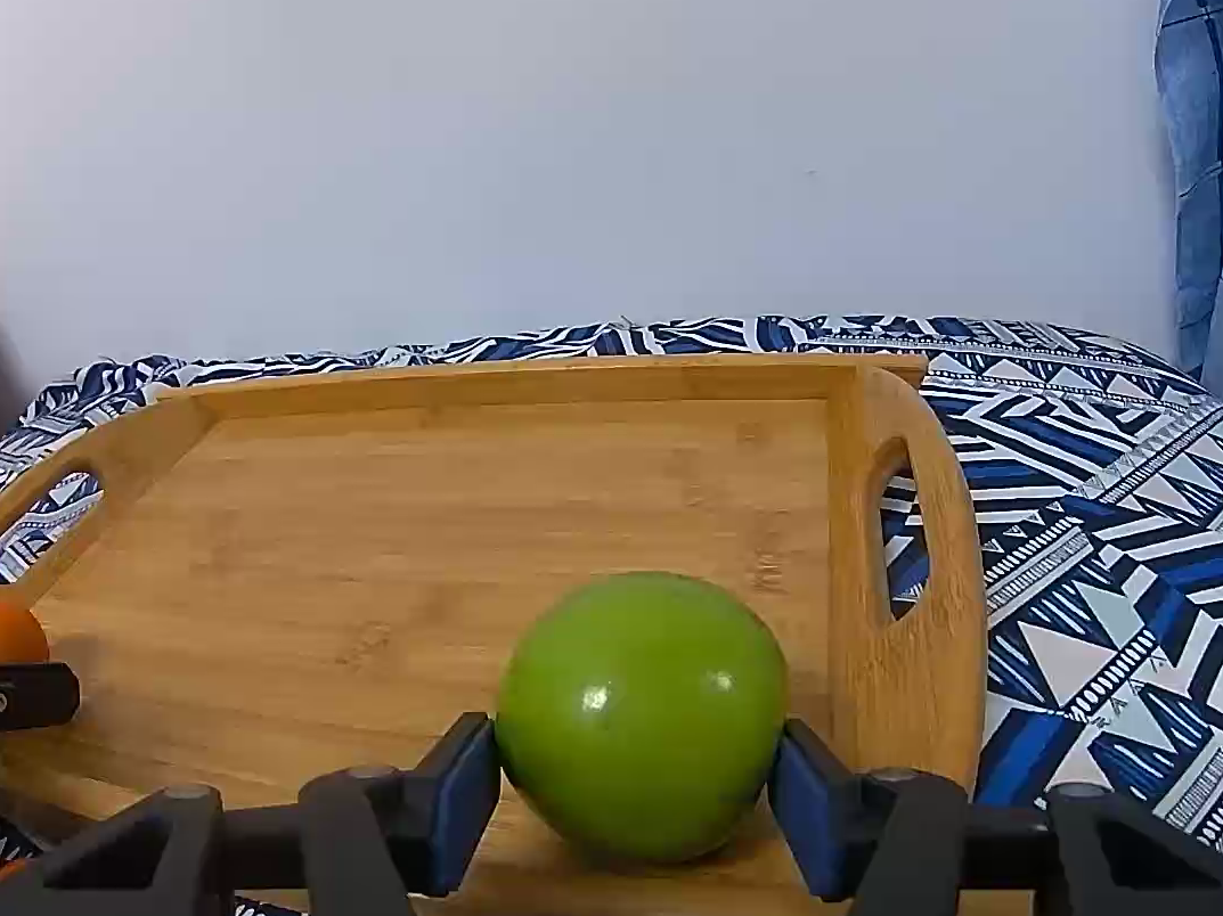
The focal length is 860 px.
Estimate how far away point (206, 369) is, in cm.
53.1
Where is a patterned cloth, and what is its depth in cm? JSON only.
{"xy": [1199, 646], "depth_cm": 21.9}
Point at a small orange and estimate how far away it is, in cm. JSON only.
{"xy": [2, 630], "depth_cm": 21.1}
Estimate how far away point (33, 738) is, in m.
0.214
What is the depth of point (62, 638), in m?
0.259
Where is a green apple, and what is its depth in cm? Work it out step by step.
Position in the image: (642, 703)
Endpoints: (505, 674), (773, 754)
Size in the image = √((773 - 505)² + (754 - 674)²) = 280 px
True size ≈ 4.4 cm
Distance from the camera = focal length × true size / size in the image = 860 × 4.4 / 280 = 13.5 cm
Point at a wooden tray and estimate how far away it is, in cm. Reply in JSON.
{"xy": [306, 569], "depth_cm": 27.6}
